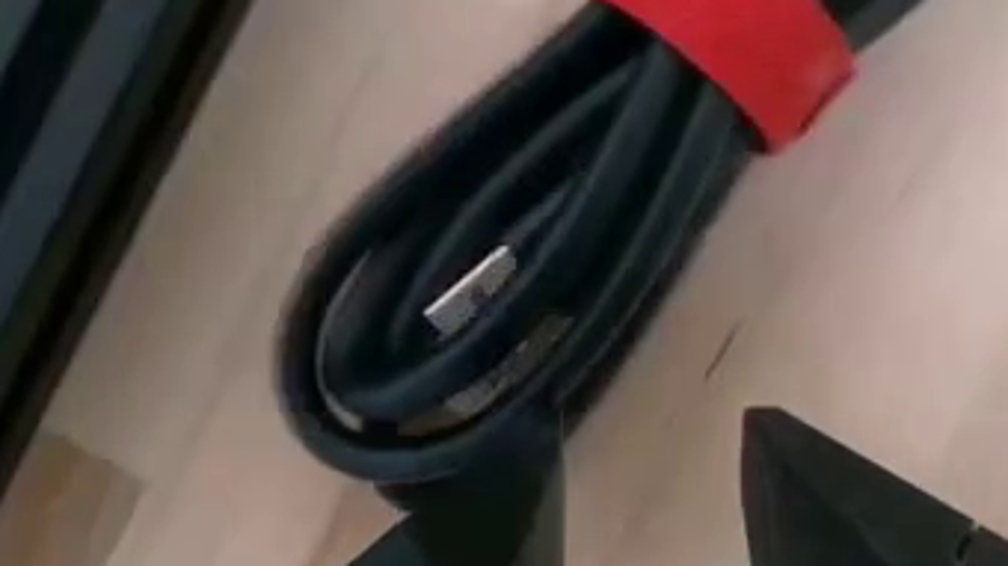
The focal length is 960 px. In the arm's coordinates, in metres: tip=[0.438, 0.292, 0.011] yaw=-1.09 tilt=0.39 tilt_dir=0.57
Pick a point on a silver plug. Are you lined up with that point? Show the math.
Silver plug: at (475, 294)
Going straight down, the gripper lands at: (656, 448)
Offset right in the picture ≈ -0.021 m
Offset up in the picture ≈ 0.019 m
Picture right, in the arm's axes = (cos(yaw), sin(yaw)) = (cos(-1.09), sin(-1.09)) = (0.462, -0.887)
Picture up, in the arm's axes = (-sin(yaw), cos(yaw)) = (0.887, 0.462)
Move = offset right * picture right + offset up * picture up = -0.021 * (0.462, -0.887) + 0.019 * (0.887, 0.462) = (0.007, 0.027) m
Target = tip + move = (0.438, 0.292) + (0.007, 0.027) = (0.445, 0.319) m
Length of the move = sqrt(0.007^2 + 0.027^2) = 0.028 m
Lined up (within 0.02 m)? 0.028 >= 0.02, so no
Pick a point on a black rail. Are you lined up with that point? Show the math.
Black rail: at (60, 134)
Going straight down, the gripper lands at: (656, 448)
Offset right in the picture ≈ -0.063 m
Offset up in the picture ≈ 0.035 m
Picture right, in the arm's axes = (cos(yaw), sin(yaw)) = (cos(-1.09), sin(-1.09)) = (0.462, -0.887)
Picture up, in the arm's axes = (-sin(yaw), cos(yaw)) = (0.887, 0.462)
Move = offset right * picture right + offset up * picture up = -0.063 * (0.462, -0.887) + 0.035 * (0.887, 0.462) = (0.002, 0.072) m
Target = tip + move = (0.438, 0.292) + (0.002, 0.072) = (0.440, 0.364) m
Length of the move = sqrt(0.002^2 + 0.072^2) = 0.072 m
Lined up (within 0.02 m)? 0.072 >= 0.02, so no
